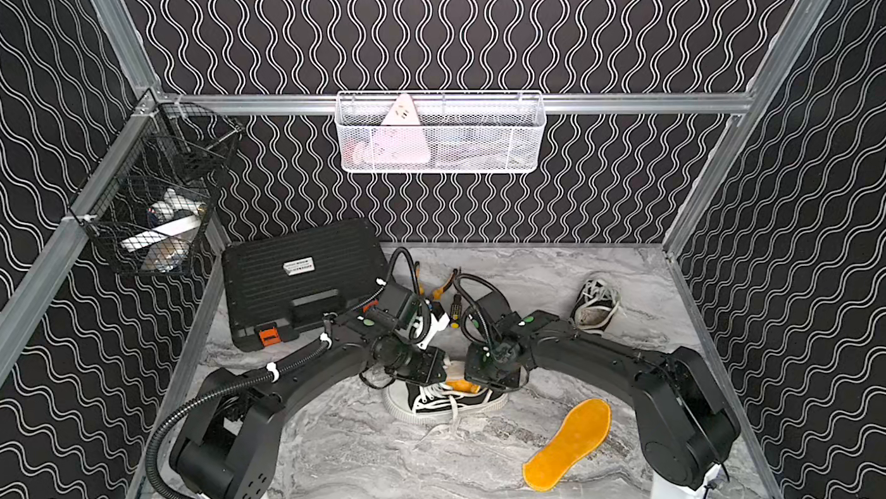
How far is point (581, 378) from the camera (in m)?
0.605
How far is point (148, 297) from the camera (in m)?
0.953
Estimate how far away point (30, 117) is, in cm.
65.8
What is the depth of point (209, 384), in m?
0.486
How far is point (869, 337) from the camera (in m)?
0.694
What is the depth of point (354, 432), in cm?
91.9
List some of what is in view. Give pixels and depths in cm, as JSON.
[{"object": "black plastic tool case", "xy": [275, 287], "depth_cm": 105.7}, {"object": "pink triangular card", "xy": [390, 146], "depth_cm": 89.6}, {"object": "white items in black basket", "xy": [164, 247], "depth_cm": 83.9}]
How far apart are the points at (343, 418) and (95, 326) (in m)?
0.462
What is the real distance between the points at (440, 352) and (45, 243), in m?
0.608
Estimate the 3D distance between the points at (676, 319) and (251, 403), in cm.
97.0
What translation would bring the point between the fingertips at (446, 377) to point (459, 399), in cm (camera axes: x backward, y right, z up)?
-0.4, 2.4, -4.2
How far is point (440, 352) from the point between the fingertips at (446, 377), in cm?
10.7
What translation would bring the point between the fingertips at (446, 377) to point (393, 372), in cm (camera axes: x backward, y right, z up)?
10.5, -9.2, 2.5
